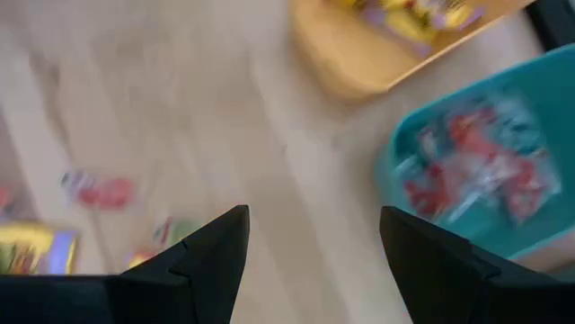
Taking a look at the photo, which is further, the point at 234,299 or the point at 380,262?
the point at 380,262

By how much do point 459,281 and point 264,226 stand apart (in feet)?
0.74

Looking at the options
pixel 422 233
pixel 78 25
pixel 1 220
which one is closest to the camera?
pixel 422 233

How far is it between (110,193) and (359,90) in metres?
0.24

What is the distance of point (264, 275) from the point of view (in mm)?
274

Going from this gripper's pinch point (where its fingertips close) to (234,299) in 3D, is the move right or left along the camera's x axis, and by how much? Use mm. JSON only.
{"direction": "left", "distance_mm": 27}

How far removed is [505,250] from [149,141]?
33.4 cm

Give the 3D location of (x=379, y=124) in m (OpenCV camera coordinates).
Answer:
(0.094, -0.040, 0.296)

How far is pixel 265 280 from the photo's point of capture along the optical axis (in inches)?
10.76

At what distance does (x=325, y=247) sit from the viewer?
0.918ft

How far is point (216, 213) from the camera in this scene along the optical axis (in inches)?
10.91

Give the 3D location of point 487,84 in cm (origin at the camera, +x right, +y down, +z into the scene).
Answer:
(16.3, -6.5, 23.5)

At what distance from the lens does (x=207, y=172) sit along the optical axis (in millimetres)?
281

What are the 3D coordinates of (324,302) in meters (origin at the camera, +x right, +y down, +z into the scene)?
(0.035, 0.131, 0.274)

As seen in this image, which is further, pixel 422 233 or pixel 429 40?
pixel 429 40

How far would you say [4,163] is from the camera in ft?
0.89

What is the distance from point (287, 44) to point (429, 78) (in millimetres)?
152

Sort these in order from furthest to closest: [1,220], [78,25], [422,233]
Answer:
[78,25]
[1,220]
[422,233]

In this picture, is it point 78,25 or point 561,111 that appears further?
point 78,25

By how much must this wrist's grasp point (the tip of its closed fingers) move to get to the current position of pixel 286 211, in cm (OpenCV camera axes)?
(-1.2, 2.8, 17.2)

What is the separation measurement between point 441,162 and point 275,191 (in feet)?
0.51

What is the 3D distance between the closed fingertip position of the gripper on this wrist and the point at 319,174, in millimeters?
180

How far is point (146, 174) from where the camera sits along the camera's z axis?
278mm

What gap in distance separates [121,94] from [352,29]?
24.3 centimetres

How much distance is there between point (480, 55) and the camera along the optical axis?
309mm

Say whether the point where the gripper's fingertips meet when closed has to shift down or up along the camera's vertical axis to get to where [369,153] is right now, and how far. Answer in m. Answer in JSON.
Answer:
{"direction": "up", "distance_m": 0.029}

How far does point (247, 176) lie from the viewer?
283mm
